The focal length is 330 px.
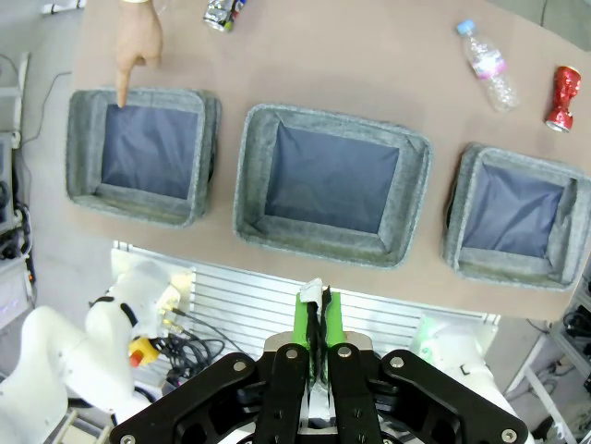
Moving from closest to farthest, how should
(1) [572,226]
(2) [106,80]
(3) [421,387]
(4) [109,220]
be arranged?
1. (3) [421,387]
2. (1) [572,226]
3. (2) [106,80]
4. (4) [109,220]

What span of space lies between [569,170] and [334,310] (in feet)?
1.86

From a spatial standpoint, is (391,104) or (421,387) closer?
(421,387)

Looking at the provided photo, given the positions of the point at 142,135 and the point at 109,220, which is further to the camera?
the point at 109,220

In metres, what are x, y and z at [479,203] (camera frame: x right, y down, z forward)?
(0.327, -0.043, 0.546)

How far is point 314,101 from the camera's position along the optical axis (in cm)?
53.0

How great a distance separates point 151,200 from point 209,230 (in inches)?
5.06

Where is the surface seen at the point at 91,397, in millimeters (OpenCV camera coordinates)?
(-369, 302, 458)

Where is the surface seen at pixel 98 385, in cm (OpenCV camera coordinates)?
(-35.2, 27.7, 46.4)

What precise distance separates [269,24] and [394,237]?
426mm

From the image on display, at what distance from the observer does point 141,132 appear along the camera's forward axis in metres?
0.56

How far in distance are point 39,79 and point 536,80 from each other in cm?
225.6

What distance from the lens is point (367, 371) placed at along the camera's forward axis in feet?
0.33

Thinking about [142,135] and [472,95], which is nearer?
[472,95]

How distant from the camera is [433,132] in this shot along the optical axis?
0.53m

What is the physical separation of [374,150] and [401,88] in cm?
11.7

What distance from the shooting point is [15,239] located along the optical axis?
5.443 feet

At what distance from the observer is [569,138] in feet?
1.62

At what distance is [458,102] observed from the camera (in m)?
0.51

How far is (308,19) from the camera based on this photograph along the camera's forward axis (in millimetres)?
488

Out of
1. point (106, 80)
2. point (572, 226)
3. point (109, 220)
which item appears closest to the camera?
point (572, 226)

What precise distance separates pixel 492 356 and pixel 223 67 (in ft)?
6.64

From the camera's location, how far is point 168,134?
0.56 meters
